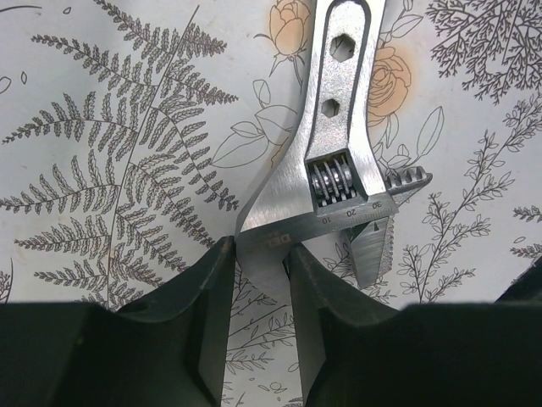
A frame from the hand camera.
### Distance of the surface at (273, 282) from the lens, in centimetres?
Roughly 15 cm.

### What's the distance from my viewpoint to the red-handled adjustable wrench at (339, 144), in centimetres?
Roughly 12 cm.

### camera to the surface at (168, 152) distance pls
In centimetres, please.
Roughly 14 cm.

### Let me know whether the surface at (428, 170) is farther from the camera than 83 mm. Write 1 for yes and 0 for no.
1

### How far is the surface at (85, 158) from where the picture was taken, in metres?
Roughly 0.14 m.

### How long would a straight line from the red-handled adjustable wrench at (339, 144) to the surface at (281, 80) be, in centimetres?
Roughly 3 cm.

